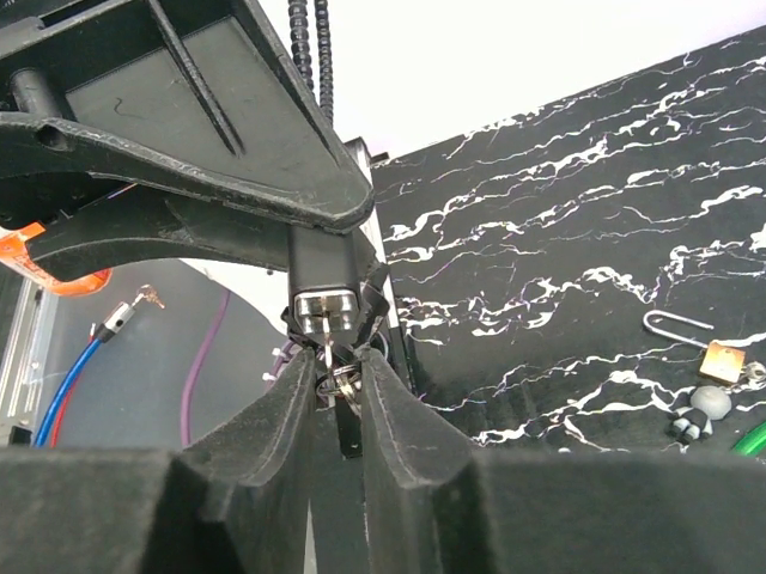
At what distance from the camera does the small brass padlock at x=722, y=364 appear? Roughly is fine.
~423 millimetres
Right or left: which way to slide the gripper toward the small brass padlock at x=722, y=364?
right
